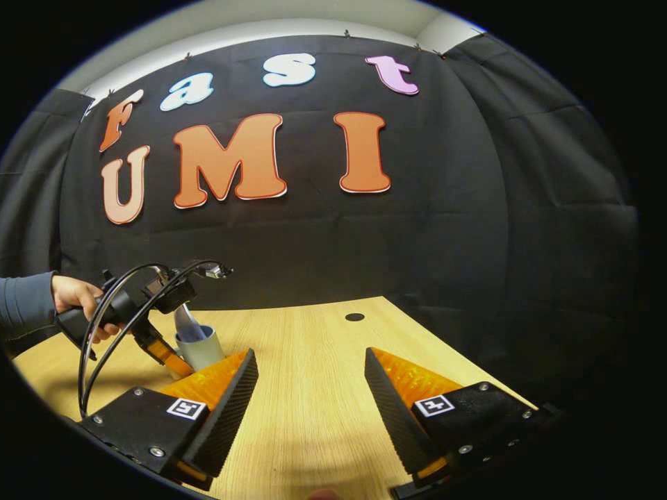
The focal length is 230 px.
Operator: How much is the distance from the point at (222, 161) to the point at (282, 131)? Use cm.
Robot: 18.6 centimeters
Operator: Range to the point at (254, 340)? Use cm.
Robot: 41.4 centimeters
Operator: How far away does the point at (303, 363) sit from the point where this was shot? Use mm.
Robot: 332 millimeters
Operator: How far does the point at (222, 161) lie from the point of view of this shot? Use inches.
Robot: 19.7 inches
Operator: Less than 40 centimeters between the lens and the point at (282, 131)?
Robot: no
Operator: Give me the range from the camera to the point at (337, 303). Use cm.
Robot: 62.5 centimeters
